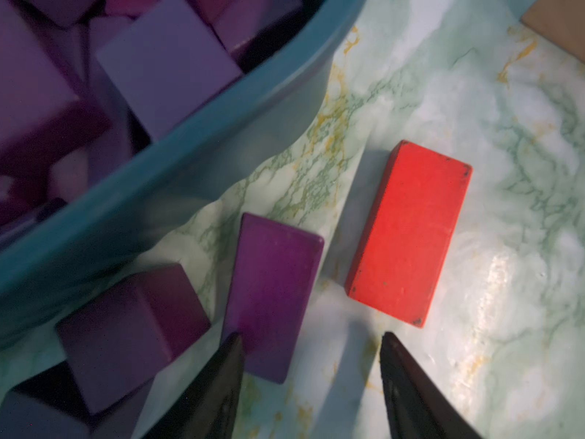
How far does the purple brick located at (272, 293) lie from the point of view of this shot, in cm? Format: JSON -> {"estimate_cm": 9.3}
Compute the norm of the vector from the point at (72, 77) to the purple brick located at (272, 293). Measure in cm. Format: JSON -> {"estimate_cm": 8.7}
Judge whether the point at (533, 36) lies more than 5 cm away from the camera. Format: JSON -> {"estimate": true}
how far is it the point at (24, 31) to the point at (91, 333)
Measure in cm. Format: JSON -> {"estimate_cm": 8.3}
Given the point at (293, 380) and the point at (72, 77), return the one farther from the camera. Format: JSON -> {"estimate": "point at (293, 380)"}
